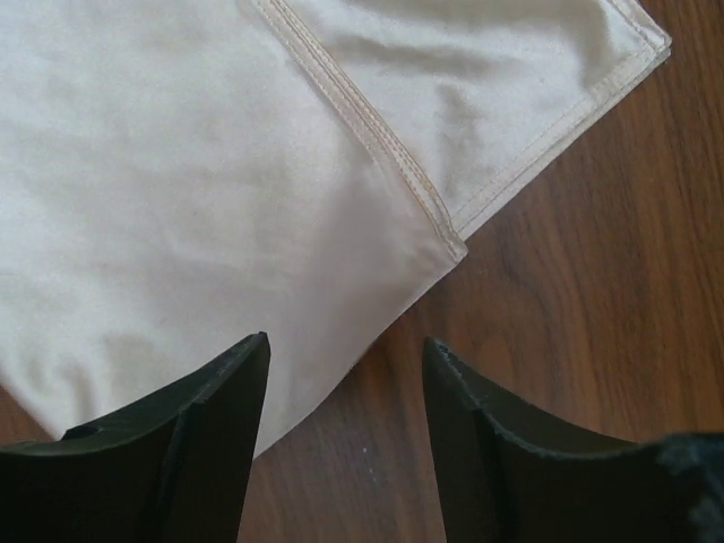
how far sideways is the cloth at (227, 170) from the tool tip 4.9 centimeters to the left.
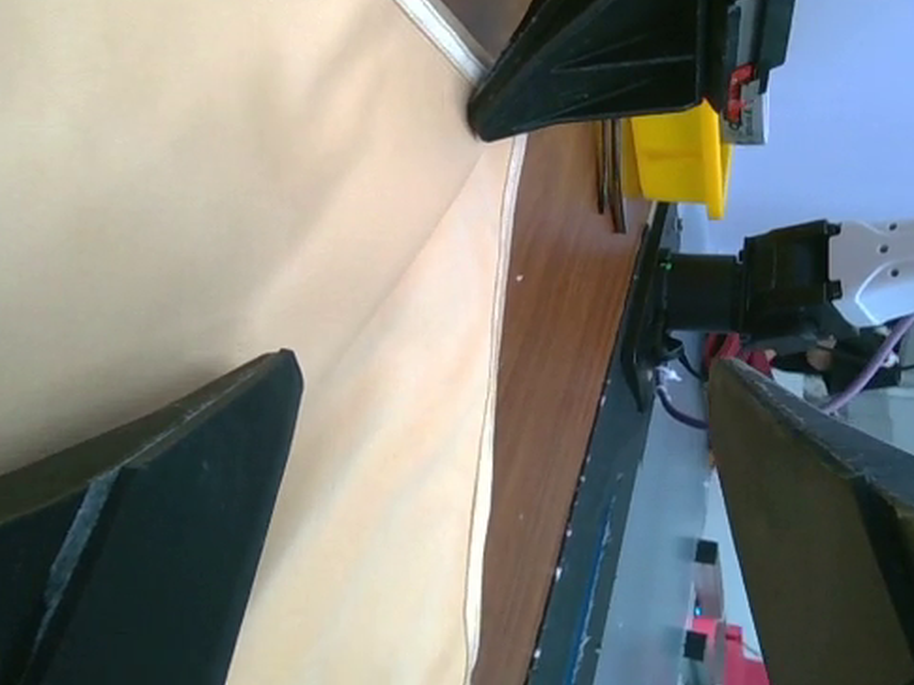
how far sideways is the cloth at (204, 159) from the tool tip 6.0 centimeters to the left.
